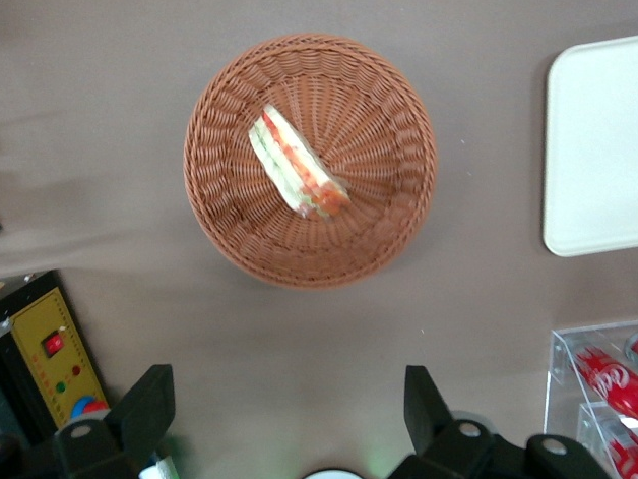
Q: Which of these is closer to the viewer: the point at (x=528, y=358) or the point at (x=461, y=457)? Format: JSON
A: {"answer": "point at (x=461, y=457)"}
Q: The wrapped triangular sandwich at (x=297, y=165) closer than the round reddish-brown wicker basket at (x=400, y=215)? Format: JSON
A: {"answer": true}
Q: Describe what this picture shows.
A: Seen from above, a wrapped sandwich lies in a round wicker basket on a grey surface, with a white tray, red-labelled bottles in a clear container, a yellow control panel and black gripper parts around the edges.
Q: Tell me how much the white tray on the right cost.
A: The photo can't show what the tray cost.
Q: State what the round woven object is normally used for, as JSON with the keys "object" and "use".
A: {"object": "wicker basket", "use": "holding or serving food and other small items"}
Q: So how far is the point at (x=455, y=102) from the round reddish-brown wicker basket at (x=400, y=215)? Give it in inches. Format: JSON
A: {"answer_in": 6.1}
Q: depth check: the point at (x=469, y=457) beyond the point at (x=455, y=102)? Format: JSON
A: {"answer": false}
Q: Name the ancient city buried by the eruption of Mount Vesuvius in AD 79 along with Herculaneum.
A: Pompeii
